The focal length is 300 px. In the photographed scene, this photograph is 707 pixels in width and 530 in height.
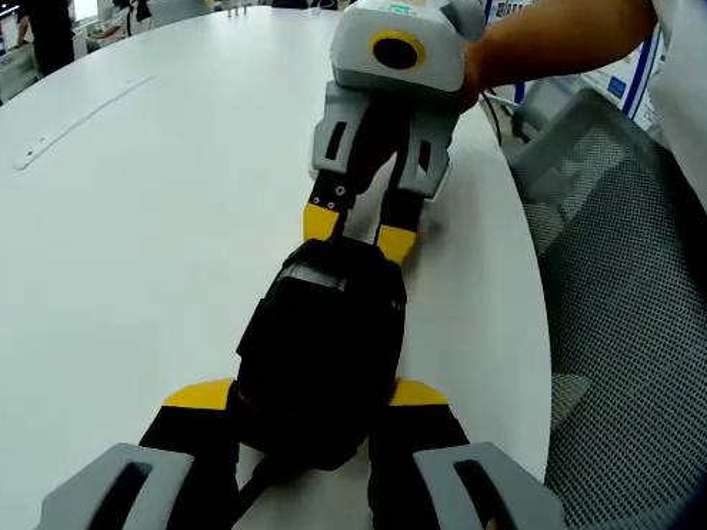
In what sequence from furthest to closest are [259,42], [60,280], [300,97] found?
[259,42] > [300,97] > [60,280]

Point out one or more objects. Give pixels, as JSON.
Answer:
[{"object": "mesh chair", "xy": [643, 366]}]

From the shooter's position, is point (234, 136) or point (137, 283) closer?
point (137, 283)

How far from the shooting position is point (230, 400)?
3.39 inches

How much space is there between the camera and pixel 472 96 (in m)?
0.196

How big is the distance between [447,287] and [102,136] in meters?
0.403

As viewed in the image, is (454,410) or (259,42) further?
(259,42)

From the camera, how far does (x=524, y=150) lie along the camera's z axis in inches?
12.45

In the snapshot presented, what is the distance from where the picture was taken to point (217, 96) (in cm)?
33.0

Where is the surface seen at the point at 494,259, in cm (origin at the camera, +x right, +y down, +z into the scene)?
(11.7, -0.3, 23.0)

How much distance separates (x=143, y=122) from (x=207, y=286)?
26.9cm

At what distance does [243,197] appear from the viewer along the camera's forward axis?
21.9cm

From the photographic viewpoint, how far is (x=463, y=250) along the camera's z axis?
229mm

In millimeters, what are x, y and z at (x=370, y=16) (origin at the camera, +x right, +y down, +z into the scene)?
(13, -116, 107)

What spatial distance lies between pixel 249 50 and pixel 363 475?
2.322 ft

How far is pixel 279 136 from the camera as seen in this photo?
0.927 feet

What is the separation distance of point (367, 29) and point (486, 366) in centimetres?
20.1

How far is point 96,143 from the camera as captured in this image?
9.25 inches
